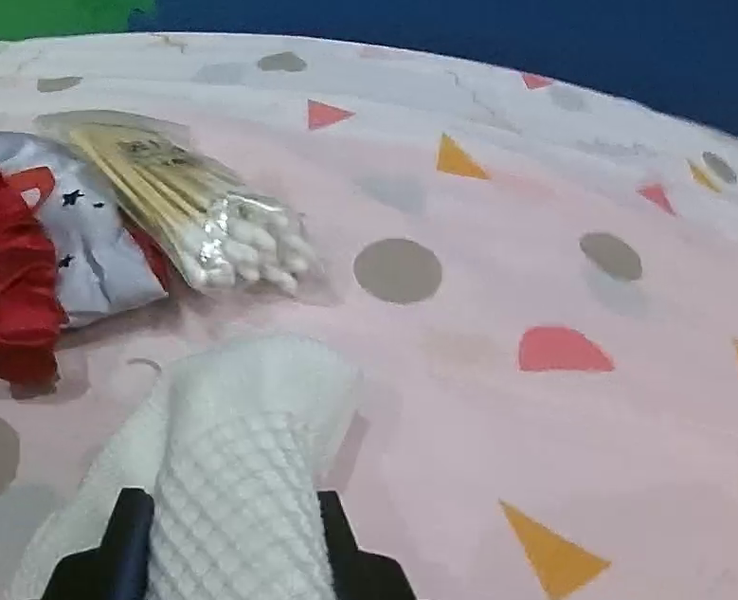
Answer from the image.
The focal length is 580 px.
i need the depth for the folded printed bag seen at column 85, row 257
Maybe 0.161 m.

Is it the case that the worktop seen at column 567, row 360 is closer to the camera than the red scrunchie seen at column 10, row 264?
no

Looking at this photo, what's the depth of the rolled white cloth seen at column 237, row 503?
The camera is 0.092 m from the rolled white cloth seen at column 237, row 503.

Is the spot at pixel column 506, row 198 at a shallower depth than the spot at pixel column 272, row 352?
no

